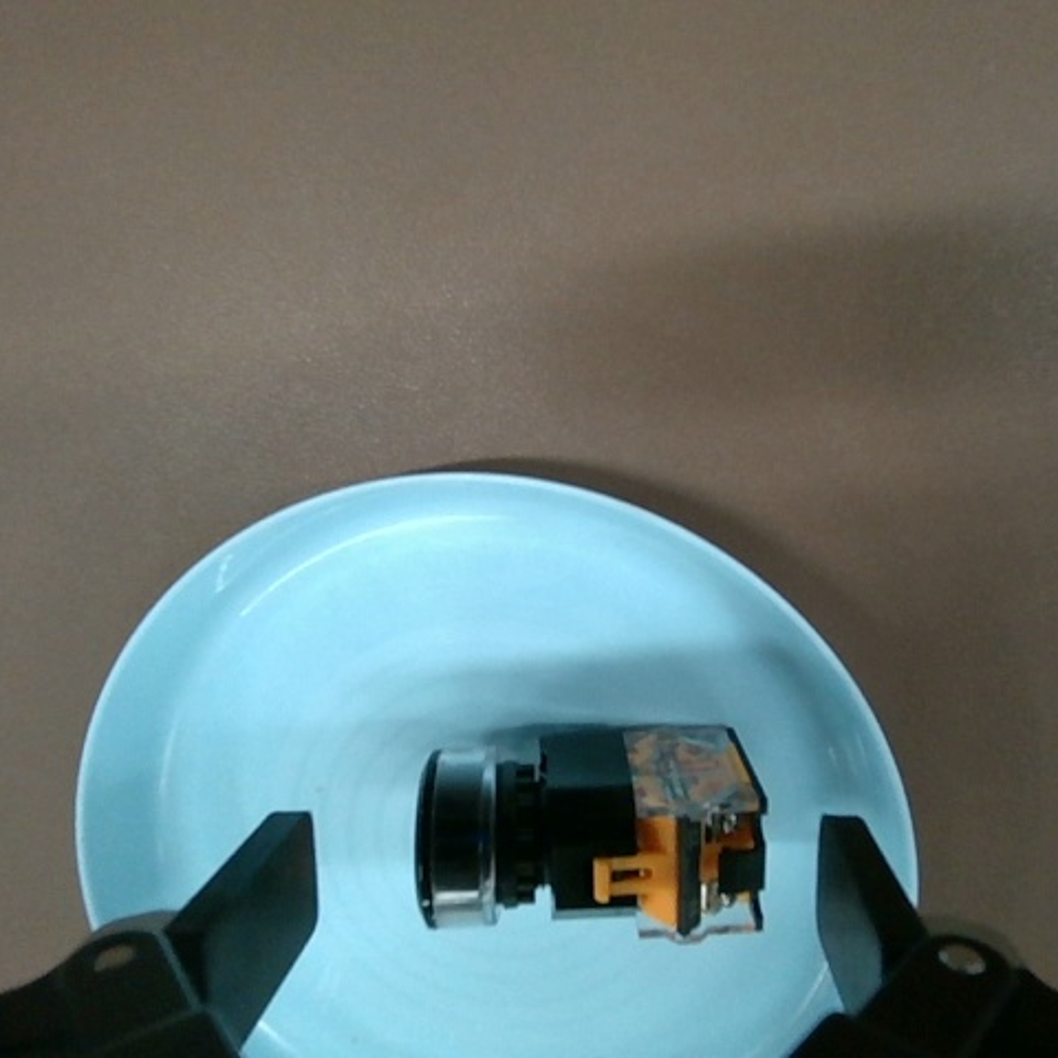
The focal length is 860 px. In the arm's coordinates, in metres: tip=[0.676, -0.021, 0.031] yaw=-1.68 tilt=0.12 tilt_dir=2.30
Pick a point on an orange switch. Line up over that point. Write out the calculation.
Orange switch: at (598, 849)
Going straight down, the gripper lands at: (566, 861)
Error right in the image ≈ 0.008 m
Error up in the image ≈ 0.005 m
Image right, in the arm's axes = (cos(yaw), sin(yaw)) = (cos(-1.68), sin(-1.68)) = (-0.109, -0.994)
Image up, in the arm's axes = (-sin(yaw), cos(yaw)) = (0.994, -0.109)
Move = error right × image right + error up × image up = 0.008 × (-0.109, -0.994) + 0.005 × (0.994, -0.109) = (0.004, -0.008) m
Goal = tip + move = (0.676, -0.021) + (0.004, -0.008) = (0.680, -0.029) m
Distance to move = √(0.004² + (-0.008)²) = 0.009 m
Lined up before moving (within 0.02 m)? 0.009 < 0.02, so yes
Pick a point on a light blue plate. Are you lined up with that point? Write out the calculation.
Light blue plate: at (241, 640)
Going straight down, the gripper lands at: (566, 861)
Error right in the image ≈ -0.074 m
Error up in the image ≈ 0.036 m
Image right, in the arm's axes = (cos(yaw), sin(yaw)) = (cos(-1.68), sin(-1.68)) = (-0.109, -0.994)
Image up, in the arm's axes = (-sin(yaw), cos(yaw)) = (0.994, -0.109)
Move = error right × image right + error up × image up = -0.074 × (-0.109, -0.994) + 0.036 × (0.994, -0.109) = (0.044, 0.070) m
Goal = tip + move = (0.676, -0.021) + (0.044, 0.070) = (0.720, 0.049) m
Distance to move = √(0.044² + 0.070²) = 0.083 m
Lined up (within 0.02 m)? 0.083 ≥ 0.02, so no
